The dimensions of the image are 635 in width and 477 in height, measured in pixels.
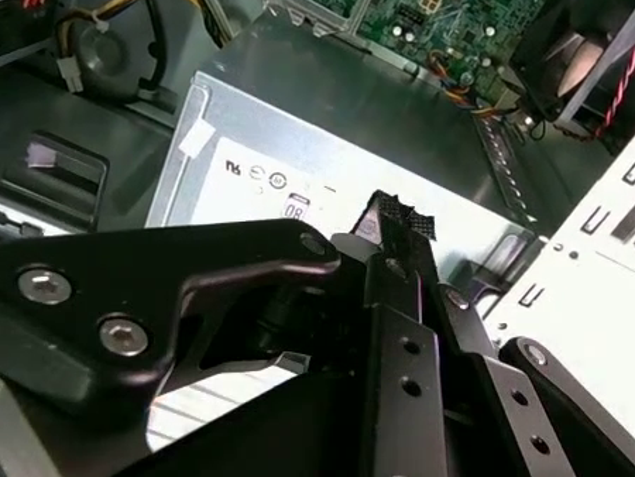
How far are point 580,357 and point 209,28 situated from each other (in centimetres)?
36.8

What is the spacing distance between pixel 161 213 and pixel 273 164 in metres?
0.051

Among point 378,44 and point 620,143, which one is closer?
point 620,143

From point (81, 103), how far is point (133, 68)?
3.8cm

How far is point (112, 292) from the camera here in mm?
79

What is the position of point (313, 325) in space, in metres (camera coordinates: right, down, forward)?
(-0.001, 0.017, 0.112)

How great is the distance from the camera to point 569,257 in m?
0.199

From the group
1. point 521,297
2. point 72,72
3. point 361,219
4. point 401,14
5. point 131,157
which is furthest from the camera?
point 72,72

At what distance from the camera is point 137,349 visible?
72mm

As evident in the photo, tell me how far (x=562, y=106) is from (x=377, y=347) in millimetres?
141

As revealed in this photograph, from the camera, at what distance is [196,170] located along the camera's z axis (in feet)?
0.704

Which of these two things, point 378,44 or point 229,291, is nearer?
point 229,291

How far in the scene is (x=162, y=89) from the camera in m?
0.356

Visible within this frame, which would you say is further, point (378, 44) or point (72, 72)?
point (72, 72)

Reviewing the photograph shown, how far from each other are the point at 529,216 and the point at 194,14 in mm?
226

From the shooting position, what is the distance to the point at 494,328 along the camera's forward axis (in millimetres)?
219

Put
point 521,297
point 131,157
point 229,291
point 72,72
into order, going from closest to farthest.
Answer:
point 229,291 → point 521,297 → point 131,157 → point 72,72

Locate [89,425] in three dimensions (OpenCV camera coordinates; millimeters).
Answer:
(-28, 23, 70)

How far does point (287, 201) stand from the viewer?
0.217 meters

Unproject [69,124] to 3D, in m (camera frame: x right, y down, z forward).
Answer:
(-0.137, -0.063, 0.322)

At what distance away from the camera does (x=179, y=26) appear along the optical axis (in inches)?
13.24

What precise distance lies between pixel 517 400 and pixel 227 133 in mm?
147

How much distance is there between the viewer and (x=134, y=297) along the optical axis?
8.0cm
